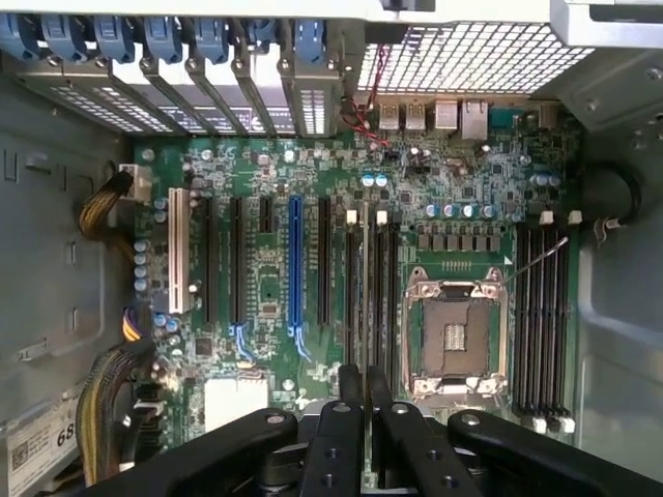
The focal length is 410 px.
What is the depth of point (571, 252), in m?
0.297
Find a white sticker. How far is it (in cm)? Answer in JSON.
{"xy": [39, 442], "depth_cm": 20.8}
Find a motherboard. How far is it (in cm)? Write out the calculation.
Position in the image: (295, 258)
Opposite edges: (135, 293), (576, 258)
Size in the image = sqrt((576 - 135)^2 + (293 - 258)^2) = 442 px
True size: about 32.2 cm
Depth = focal length * true size / size in the image = 410 * 32.2 / 442 = 29.9 cm
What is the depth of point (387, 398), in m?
0.117
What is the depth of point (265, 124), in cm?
26.1
